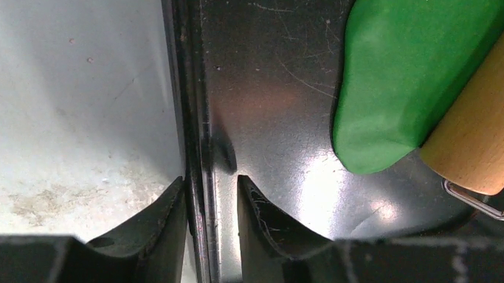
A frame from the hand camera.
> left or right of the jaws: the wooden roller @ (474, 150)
right
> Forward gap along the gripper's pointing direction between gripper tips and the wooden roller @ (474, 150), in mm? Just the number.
12
